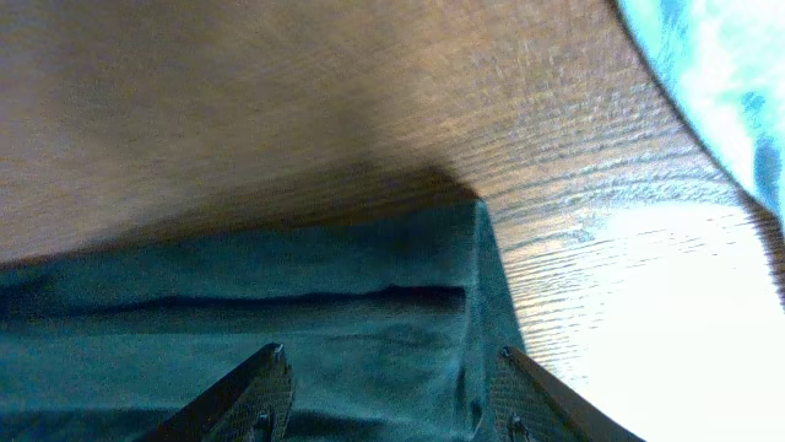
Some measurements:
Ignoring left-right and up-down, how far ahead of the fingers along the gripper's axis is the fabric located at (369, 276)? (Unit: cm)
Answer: 4.0
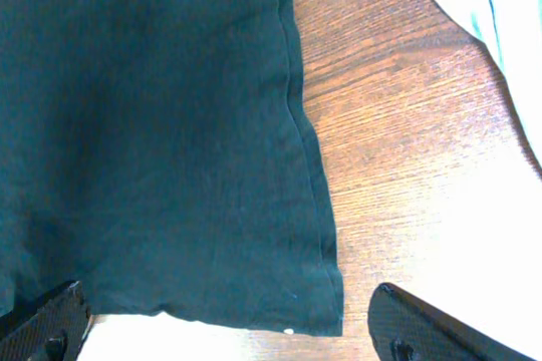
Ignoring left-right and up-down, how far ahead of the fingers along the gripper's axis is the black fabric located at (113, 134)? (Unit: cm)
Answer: 24.6
